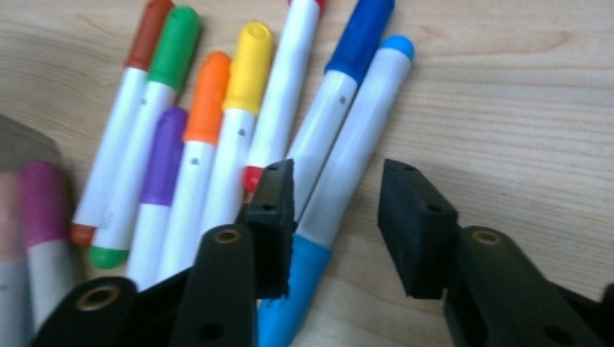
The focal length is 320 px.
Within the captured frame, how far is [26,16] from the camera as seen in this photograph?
0.226 meters

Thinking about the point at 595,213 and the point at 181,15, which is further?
the point at 181,15

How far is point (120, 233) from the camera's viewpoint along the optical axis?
0.459ft

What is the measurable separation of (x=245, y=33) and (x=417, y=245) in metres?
0.121

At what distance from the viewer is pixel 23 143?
0.547 ft

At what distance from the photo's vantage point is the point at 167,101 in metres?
0.153

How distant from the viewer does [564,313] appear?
0.050 metres

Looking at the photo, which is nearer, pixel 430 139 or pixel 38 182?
pixel 430 139

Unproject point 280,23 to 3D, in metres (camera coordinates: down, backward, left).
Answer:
(-0.077, -0.160, 0.013)

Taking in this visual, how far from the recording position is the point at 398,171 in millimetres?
88

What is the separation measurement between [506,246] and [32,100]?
0.262 metres

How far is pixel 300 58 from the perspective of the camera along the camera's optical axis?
13.9cm

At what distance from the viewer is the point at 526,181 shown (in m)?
0.112

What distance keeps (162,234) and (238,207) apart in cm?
3.5

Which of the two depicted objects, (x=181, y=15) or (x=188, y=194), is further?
(x=181, y=15)

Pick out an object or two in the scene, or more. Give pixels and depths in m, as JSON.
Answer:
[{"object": "light blue marker", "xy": [354, 145], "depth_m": 0.119}, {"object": "dark blue marker", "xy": [348, 71], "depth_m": 0.126}]

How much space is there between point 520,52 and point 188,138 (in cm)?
14.1

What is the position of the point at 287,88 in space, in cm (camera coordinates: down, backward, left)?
(-3.6, -13.5, 0.8)
